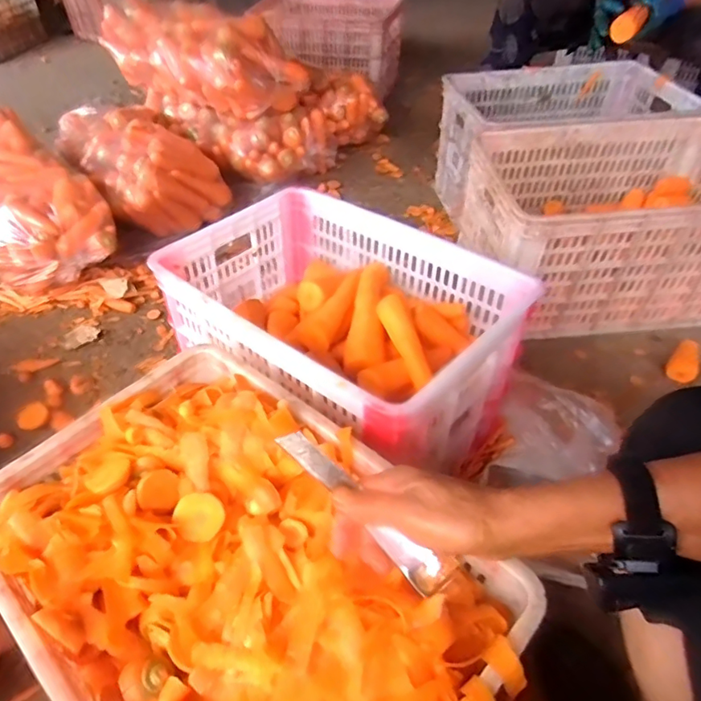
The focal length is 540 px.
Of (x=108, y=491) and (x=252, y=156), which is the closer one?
(x=108, y=491)

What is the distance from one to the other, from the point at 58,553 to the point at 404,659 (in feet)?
1.077

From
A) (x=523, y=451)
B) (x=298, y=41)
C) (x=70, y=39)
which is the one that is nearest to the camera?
(x=523, y=451)

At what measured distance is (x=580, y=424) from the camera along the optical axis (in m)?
0.823

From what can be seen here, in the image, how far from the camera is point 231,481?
0.581 m

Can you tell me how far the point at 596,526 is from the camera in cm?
36.3

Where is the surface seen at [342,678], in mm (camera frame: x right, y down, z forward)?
(-7, 263, 418)

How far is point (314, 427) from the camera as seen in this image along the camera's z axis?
2.012 ft

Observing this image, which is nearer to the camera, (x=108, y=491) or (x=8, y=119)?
(x=108, y=491)

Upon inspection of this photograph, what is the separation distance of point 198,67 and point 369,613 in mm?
1332

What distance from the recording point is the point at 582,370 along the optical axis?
3.518ft

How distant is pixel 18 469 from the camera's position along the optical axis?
558 millimetres

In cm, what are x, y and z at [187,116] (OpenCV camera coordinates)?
(-45.3, -64.3, 148.9)

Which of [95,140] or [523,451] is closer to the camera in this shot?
[523,451]

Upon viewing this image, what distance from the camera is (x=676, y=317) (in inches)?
46.02

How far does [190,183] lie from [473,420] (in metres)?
0.899

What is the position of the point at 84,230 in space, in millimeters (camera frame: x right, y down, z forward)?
(-573, -257, 1129)

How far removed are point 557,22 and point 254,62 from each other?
0.826 metres

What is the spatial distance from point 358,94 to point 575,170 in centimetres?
64.0

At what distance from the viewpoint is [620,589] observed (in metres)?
0.384

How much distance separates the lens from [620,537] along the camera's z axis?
36.3 cm

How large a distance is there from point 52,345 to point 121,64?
2.728 feet

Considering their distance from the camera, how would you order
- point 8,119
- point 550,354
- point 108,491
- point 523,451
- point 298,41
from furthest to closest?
point 298,41
point 8,119
point 550,354
point 523,451
point 108,491
